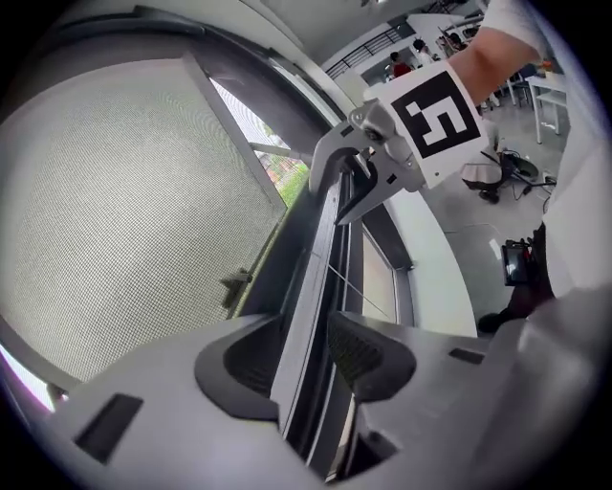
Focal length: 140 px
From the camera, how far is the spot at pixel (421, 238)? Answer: 82.2 cm
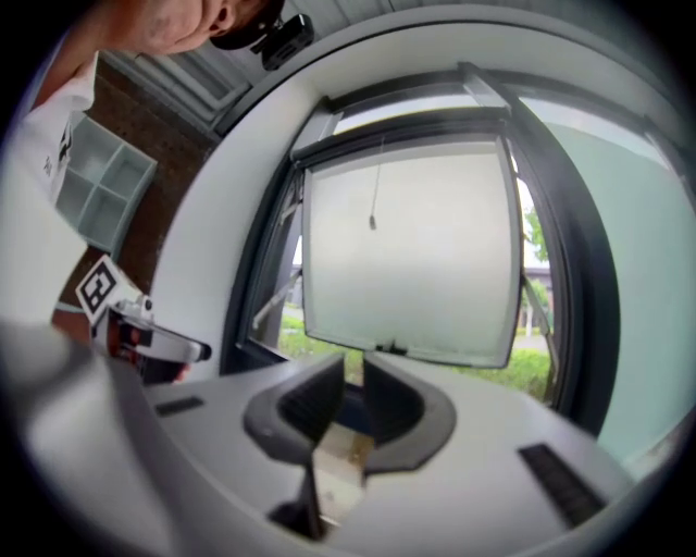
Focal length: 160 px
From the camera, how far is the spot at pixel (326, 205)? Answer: 68.2 cm
